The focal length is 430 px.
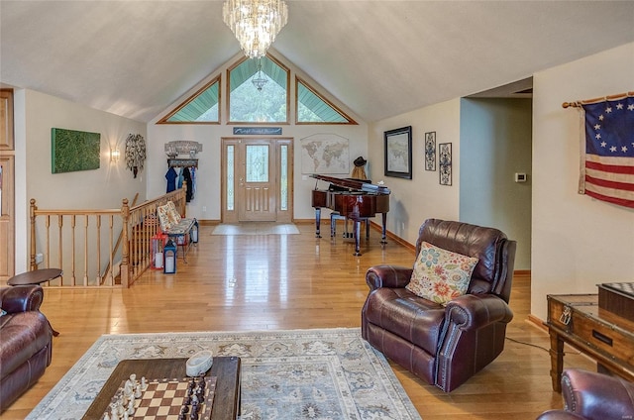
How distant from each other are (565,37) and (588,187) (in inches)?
45.1

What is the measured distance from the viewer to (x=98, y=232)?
194 inches

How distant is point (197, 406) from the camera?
1.81m

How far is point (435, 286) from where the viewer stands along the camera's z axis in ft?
10.3

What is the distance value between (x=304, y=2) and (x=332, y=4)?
556 millimetres

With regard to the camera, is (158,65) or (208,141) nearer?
(158,65)

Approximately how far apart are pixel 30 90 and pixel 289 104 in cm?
605

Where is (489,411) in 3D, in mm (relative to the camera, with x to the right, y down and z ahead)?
(1023, 1193, 2521)

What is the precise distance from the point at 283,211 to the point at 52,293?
20.6 ft

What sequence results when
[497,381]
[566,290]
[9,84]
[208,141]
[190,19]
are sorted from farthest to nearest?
[208,141], [190,19], [9,84], [566,290], [497,381]

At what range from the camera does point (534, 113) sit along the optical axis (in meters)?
3.93

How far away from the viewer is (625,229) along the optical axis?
2951 millimetres

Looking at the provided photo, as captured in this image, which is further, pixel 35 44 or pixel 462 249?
pixel 35 44

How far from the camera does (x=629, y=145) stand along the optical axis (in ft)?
9.31

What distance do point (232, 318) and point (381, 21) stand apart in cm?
356

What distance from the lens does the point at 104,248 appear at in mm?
7125

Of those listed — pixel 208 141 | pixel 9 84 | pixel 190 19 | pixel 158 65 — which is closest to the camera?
pixel 9 84

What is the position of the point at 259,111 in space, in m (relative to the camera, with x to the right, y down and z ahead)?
(-1.40, -2.38, 10.27)

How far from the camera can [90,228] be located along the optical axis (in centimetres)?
641

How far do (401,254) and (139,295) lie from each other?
4.03m

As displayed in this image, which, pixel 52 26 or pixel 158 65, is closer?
pixel 52 26

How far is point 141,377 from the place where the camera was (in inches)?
83.2

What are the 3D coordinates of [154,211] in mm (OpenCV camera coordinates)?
(-2389, 22, 6246)
